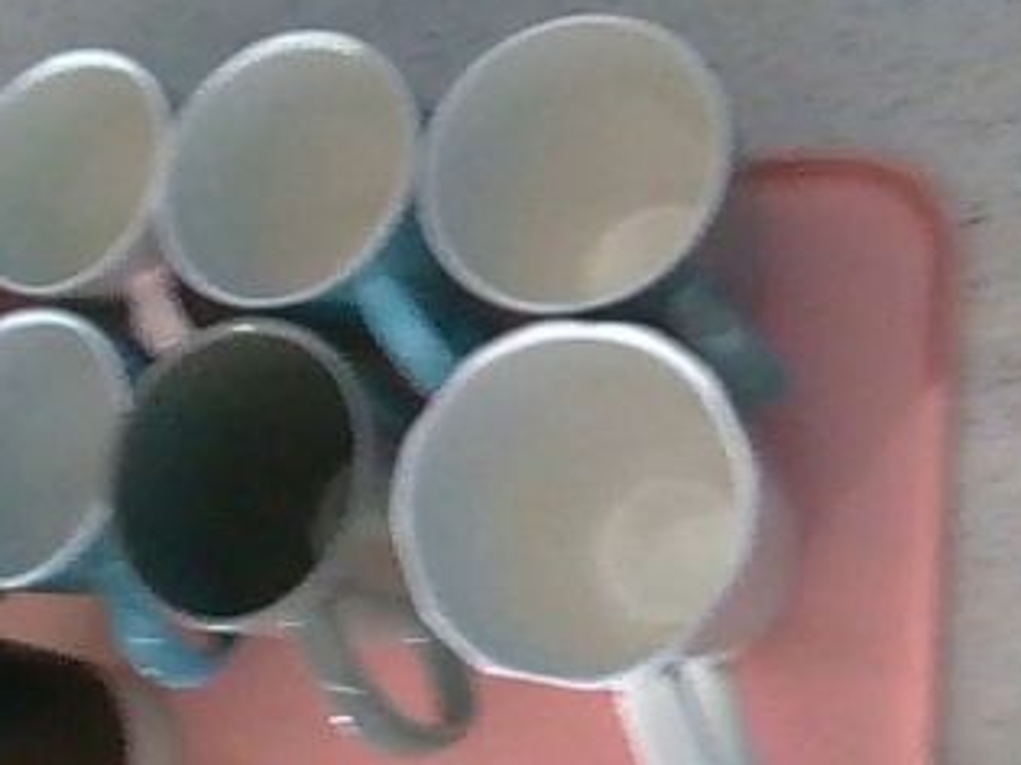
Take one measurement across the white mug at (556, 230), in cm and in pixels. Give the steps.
Actual size ≈ 7.5 cm
Opposite edges: (436, 254), (732, 196)
Size in the image = √((732 - 436)² + (254 - 196)²) = 302 px
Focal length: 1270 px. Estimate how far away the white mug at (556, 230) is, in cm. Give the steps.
Distance from the camera = focal length · actual size / size in the image = 1270 · 7.5 / 302 = 31.5 cm
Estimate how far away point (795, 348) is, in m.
0.39
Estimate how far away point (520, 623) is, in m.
0.31
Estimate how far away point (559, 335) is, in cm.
29.6
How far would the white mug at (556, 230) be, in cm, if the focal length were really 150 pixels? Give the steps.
Distance from the camera = focal length · actual size / size in the image = 150 · 7.5 / 302 = 3.7 cm
